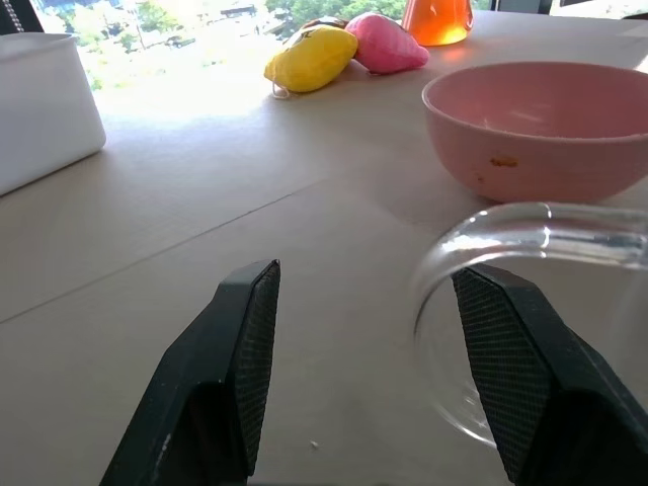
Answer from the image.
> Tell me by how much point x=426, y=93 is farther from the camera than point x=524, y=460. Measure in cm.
17.8
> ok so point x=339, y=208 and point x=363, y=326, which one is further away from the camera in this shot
point x=339, y=208
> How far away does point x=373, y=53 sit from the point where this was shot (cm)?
46.9
